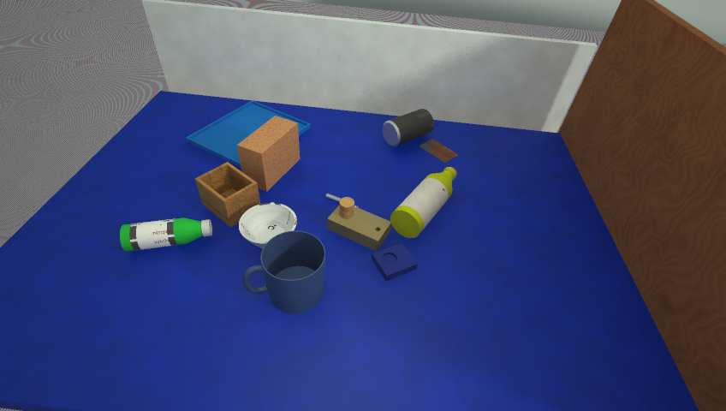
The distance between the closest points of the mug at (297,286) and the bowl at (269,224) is 2.9 centimetres.
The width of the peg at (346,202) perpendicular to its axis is 2.8 centimetres.
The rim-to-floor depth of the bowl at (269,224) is 3.7 centimetres.
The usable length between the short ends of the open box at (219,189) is 8.0 centimetres.
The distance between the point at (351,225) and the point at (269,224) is 15.9 centimetres.
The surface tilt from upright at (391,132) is 1°.
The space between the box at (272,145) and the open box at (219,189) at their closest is 2.5 centimetres.
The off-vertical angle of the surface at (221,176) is 0°.
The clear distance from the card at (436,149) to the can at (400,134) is 1.8 centimetres.
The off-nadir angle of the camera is 47°.
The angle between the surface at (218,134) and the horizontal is 0°.
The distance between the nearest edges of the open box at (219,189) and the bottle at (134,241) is 2.6 centimetres.
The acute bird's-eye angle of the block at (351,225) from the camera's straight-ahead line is 65°.
